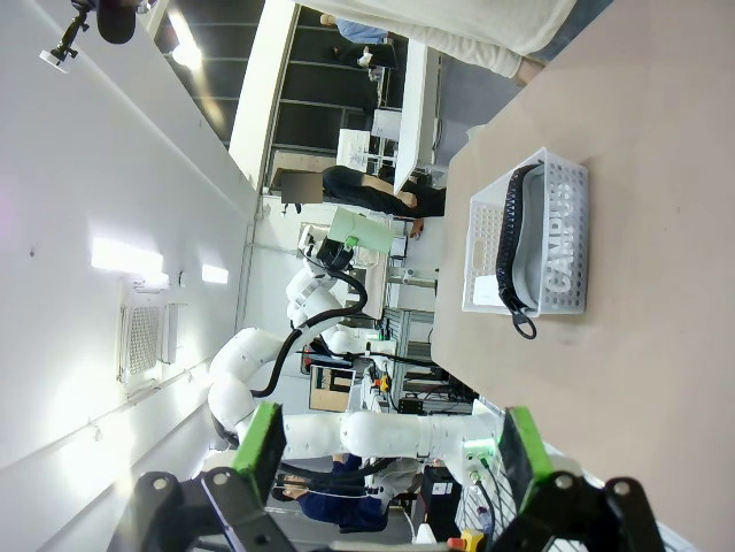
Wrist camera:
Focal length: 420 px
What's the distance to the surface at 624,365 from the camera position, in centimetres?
Roughly 44.6 cm from the viewpoint.
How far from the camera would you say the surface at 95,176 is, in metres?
It's 3.011 m away.
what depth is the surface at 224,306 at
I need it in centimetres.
The camera is 601.4 cm from the surface at 224,306.
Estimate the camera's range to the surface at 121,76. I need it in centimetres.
Around 314.4 cm.
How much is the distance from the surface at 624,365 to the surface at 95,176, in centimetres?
~380.6 cm
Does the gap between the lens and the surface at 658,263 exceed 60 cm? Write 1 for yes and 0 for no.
0
